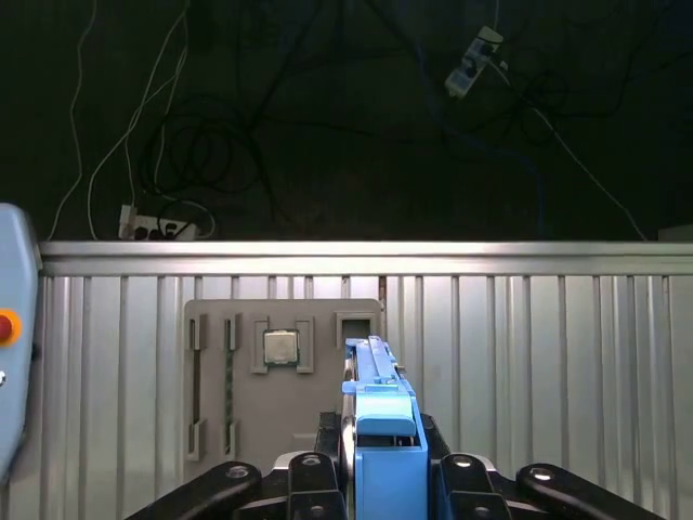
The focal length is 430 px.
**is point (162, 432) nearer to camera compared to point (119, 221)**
yes

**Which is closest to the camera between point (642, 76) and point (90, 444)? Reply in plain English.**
Point (90, 444) is the nearer one.

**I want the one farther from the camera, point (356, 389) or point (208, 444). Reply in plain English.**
point (208, 444)

